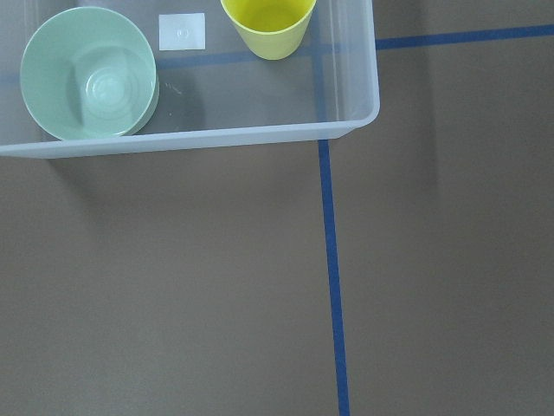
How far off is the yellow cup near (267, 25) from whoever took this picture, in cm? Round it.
38 cm
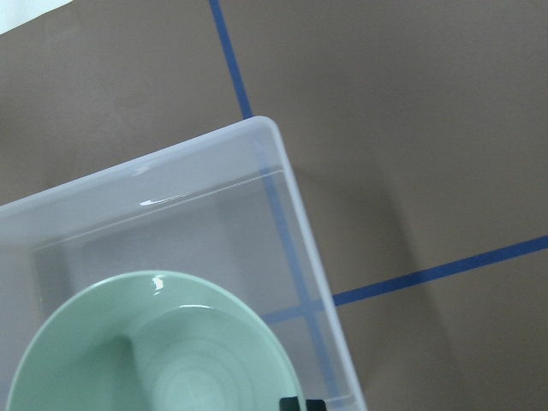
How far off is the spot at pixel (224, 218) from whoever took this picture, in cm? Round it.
38 cm
